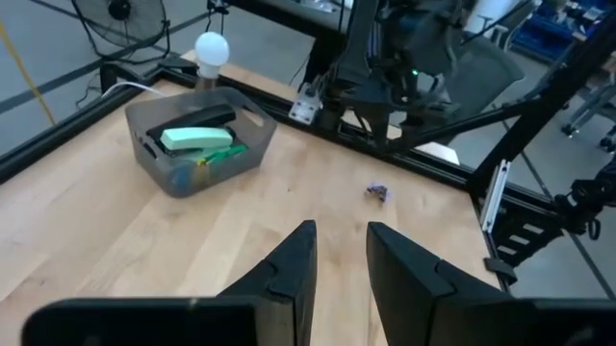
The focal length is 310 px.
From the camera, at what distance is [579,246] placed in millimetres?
2200

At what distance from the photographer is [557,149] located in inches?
135.17

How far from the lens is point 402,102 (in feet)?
1.38

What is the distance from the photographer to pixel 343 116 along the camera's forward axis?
737 millimetres

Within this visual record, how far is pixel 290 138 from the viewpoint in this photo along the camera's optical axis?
63.9 cm

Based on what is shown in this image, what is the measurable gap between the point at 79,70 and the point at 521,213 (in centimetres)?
247.6

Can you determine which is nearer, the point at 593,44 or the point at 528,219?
the point at 593,44

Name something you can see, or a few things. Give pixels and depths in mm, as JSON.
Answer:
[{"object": "green stapler", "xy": [197, 139], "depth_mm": 473}]

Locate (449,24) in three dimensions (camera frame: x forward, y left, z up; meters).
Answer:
(0.352, -0.158, 0.173)

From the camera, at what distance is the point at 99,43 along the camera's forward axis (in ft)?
7.42

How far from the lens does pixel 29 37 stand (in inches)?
81.88

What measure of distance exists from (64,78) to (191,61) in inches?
68.87

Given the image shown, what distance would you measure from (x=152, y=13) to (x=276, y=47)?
4.280ft

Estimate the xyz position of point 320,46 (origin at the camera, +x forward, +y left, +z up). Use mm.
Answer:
(863, -29, 361)

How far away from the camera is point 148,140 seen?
1.394 ft

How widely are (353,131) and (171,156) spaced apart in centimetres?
39.2

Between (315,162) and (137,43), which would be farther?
(137,43)

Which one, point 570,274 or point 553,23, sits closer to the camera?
point 570,274
